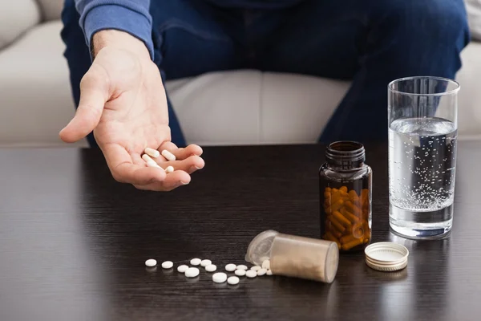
need distance the glass of water at (422, 156) to the overturned white bottle at (295, 256)
(in millimeters) Roughly is fine.
154 millimetres.
So how far away from us is the white bottle cap in this picture in millimeters? Roughly is fine.
981 millimetres.
So is the overturned white bottle at (295, 256) further from the camera than 1900 millimetres, would you say? Reply YES or NO.
NO.
Estimate depth: the glass of water. (in millimeters) Roughly is fine.
1002 millimetres.
How far from the camera would you say pixel (89, 184) is in millimeters? Roughly is fine.
1196 millimetres.
what depth is the brown pill bottle at (345, 196) at
(in millimeters) Roughly is fine.
993 millimetres.
